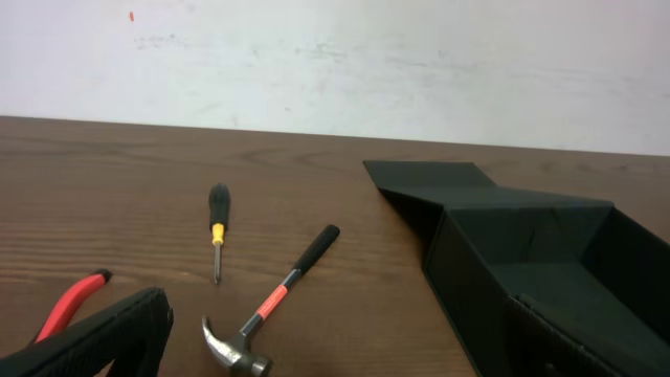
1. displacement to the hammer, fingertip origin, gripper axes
2.7in left, 5.5in down, 3.5in forward
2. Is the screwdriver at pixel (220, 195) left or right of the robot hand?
left
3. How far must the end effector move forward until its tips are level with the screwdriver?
11.3in
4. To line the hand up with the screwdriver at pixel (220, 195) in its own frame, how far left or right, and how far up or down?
5.5in left, 4.4in down
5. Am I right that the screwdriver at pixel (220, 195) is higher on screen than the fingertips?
yes
